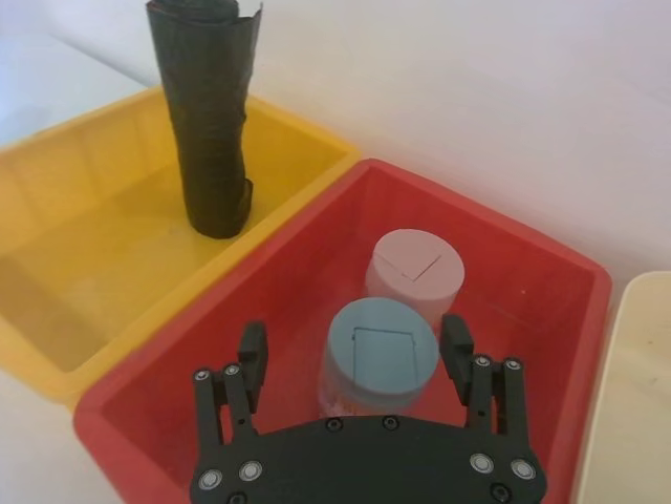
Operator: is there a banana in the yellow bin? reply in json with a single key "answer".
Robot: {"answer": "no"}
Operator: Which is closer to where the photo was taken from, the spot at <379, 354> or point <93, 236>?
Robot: the spot at <379, 354>
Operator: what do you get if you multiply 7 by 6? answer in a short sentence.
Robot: 7 times 6 is 42.
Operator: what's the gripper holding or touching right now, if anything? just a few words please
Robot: nothing clearly gripped yet
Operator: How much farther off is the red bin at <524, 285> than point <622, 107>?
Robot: 41 mm
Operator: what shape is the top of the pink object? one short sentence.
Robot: the top of the pink object is round.
